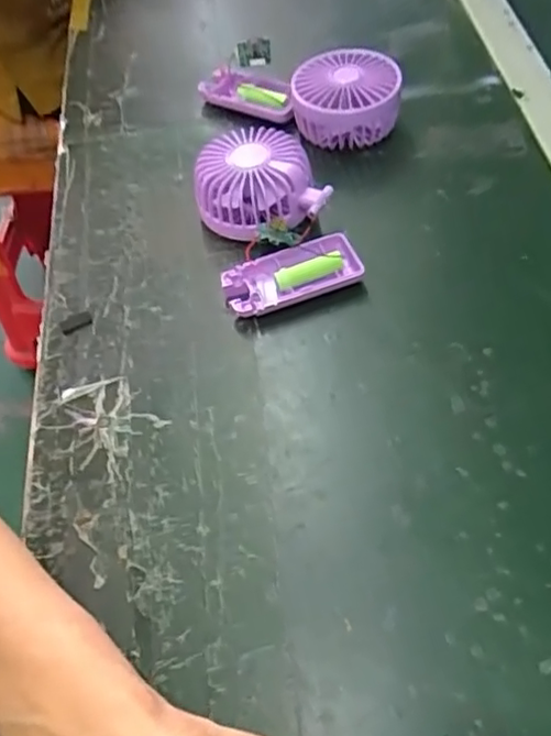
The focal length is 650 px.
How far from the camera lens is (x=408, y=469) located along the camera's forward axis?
0.372 metres

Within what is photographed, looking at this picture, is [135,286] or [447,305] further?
[135,286]

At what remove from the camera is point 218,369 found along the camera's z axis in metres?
0.435

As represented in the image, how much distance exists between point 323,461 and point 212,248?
206 millimetres

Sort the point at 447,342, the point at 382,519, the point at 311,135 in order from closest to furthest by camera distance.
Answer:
the point at 382,519, the point at 447,342, the point at 311,135

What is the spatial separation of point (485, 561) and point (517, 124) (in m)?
0.378

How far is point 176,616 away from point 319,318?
0.723 feet

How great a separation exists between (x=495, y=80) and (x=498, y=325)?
0.296 metres

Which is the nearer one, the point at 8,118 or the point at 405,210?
the point at 405,210

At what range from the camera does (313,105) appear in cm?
53.2

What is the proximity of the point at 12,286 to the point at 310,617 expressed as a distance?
108.0cm

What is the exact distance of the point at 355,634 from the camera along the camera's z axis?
0.317m

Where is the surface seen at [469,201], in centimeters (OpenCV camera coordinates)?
(14.9, -12.5, 50.9)

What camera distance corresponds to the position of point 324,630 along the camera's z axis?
0.320m

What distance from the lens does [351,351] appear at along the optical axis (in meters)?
0.430

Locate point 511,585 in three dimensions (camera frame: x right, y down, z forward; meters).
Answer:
(0.123, 0.113, 0.326)

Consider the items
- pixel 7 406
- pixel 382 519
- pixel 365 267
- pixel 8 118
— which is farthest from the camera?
pixel 7 406

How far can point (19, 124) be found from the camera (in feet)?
3.323

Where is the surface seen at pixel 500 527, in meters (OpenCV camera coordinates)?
(0.123, 0.087, 0.345)

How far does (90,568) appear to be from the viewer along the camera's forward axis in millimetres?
355

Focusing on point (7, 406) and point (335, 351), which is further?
point (7, 406)

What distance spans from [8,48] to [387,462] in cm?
83.9

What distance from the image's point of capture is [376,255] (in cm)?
48.3
